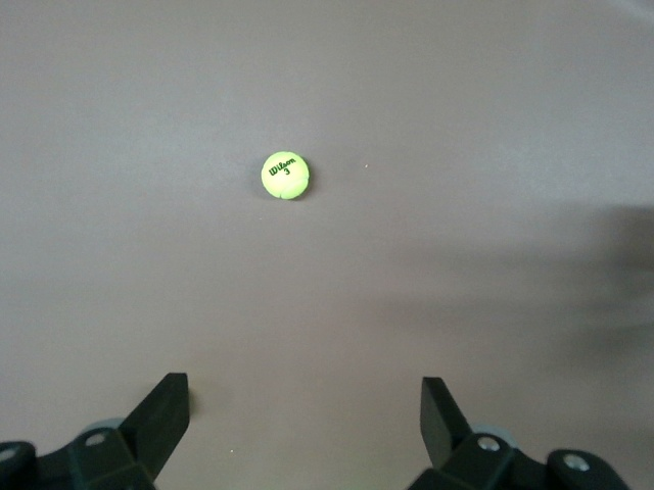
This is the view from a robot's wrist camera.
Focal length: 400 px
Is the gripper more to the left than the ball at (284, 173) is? Nope.
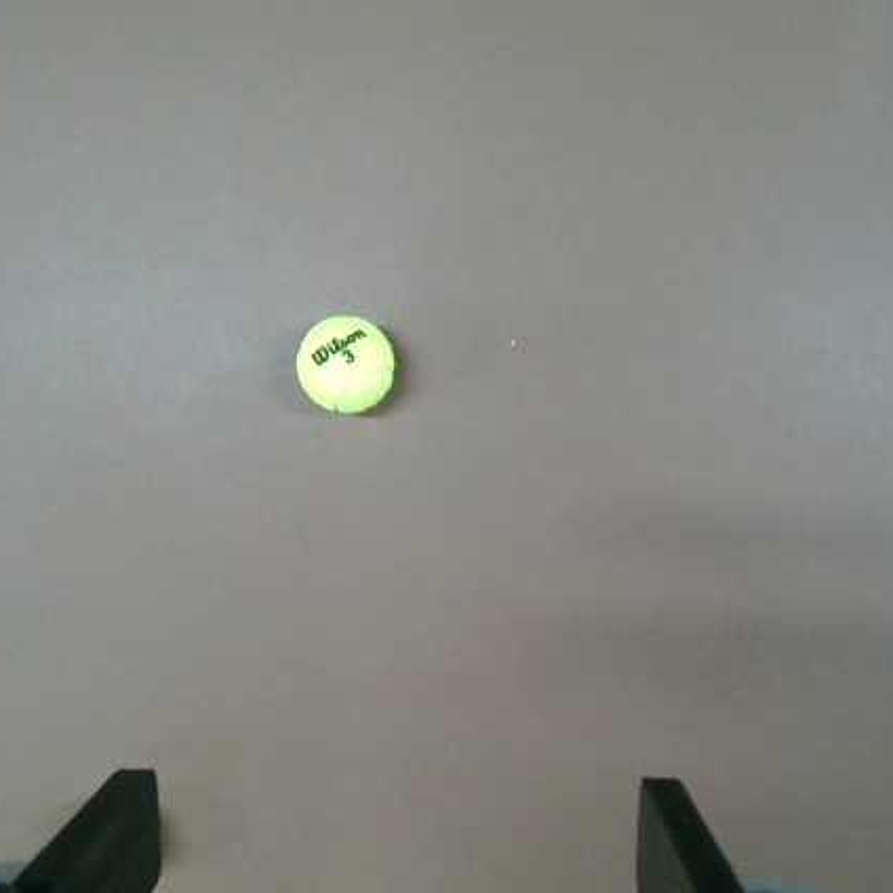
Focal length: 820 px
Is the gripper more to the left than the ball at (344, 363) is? Nope.
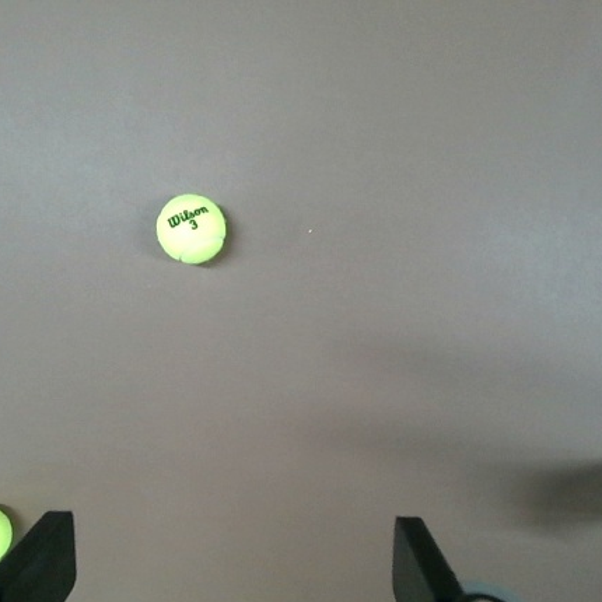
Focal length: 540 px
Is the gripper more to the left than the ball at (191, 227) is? Nope.
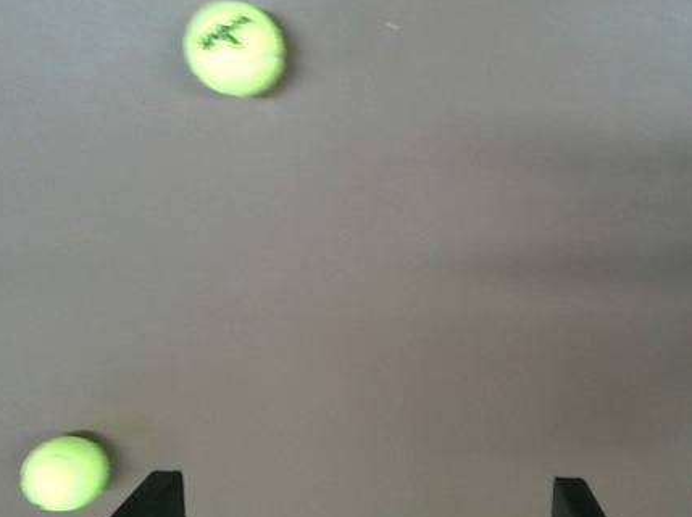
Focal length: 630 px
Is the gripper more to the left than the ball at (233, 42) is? Nope.
